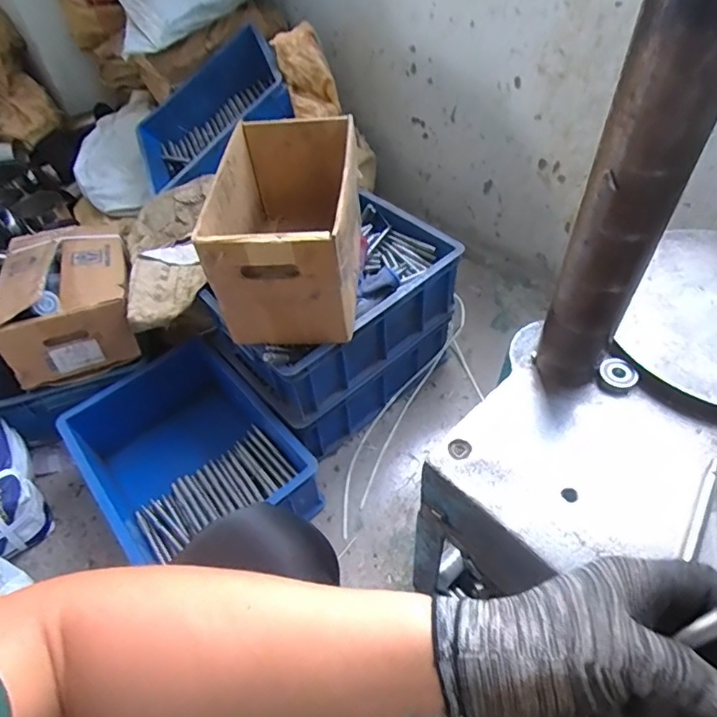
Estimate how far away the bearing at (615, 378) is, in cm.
52.0
